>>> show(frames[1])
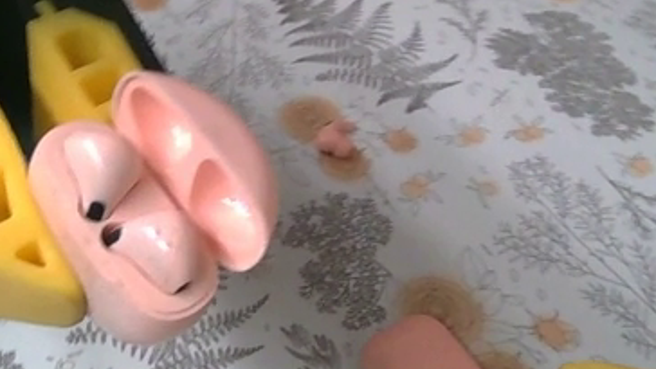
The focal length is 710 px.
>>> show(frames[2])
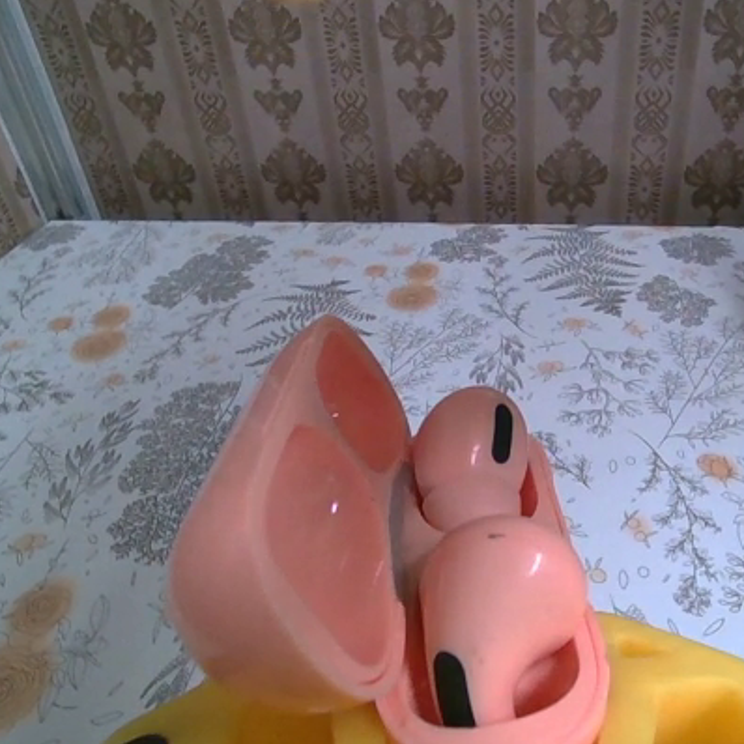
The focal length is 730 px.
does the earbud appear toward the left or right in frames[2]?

right

